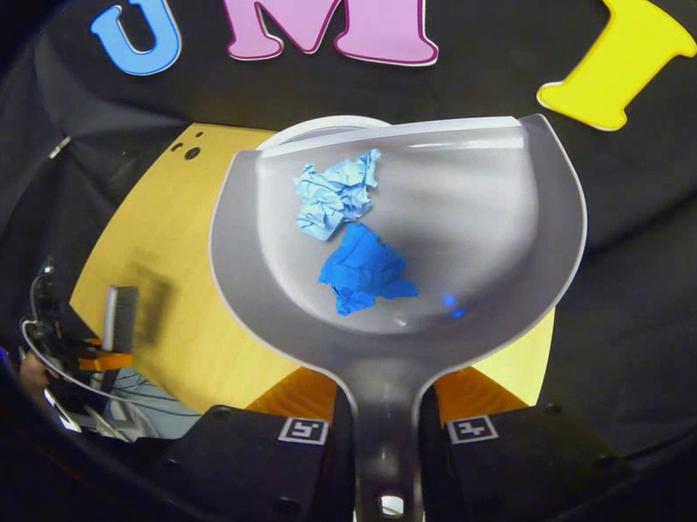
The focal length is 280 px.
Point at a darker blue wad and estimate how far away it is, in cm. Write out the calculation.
Pixel: (365, 270)
Edges: (326, 284), (397, 253)
Apparent size = √((397 − 326)² + (284 − 253)²) = 77 px
Physical size ≈ 4.6 cm
Distance from the camera = focal length × physical size / apparent size = 280 × 4.6 / 77 = 16.7 cm
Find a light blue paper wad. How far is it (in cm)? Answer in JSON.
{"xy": [336, 192], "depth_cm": 17.0}
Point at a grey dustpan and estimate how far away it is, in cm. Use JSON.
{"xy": [484, 219], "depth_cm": 15.7}
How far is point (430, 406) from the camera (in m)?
0.083
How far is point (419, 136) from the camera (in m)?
0.162
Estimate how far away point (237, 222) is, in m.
0.159
